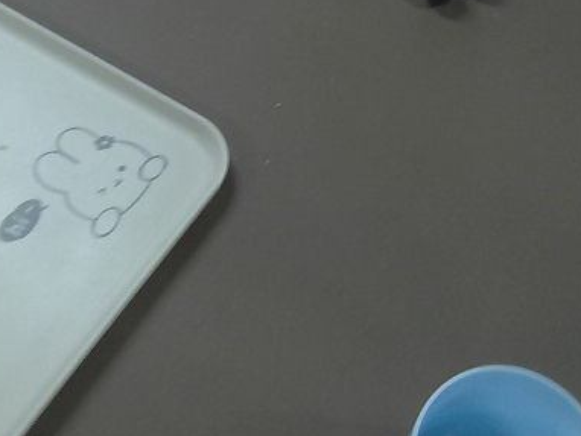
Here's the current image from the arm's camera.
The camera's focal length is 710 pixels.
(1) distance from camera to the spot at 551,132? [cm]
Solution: 44.1 cm.
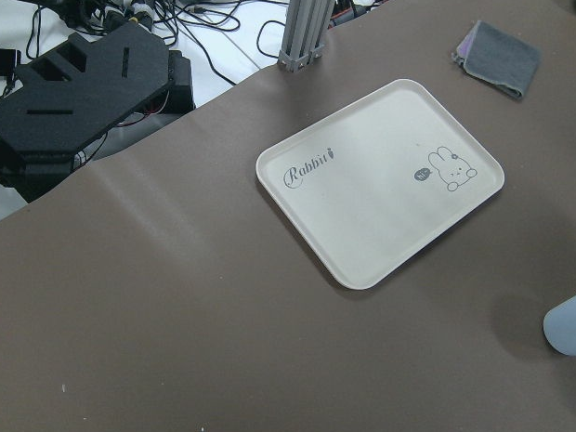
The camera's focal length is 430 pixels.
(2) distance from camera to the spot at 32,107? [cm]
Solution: 53.0 cm.
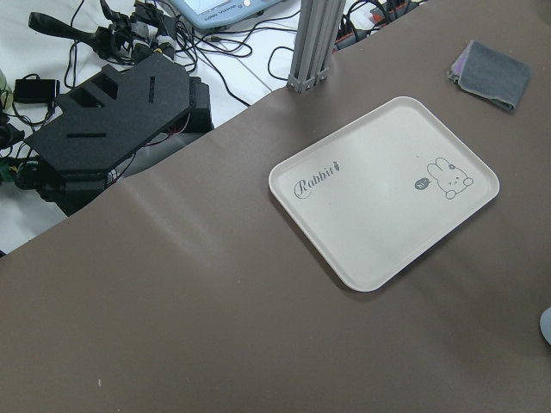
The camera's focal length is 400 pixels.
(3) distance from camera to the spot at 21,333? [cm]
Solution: 45.5 cm.
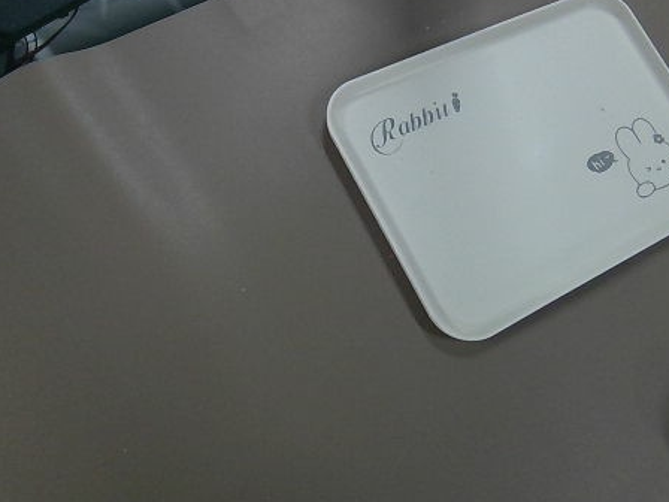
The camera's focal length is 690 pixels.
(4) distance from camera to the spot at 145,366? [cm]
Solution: 46.0 cm.
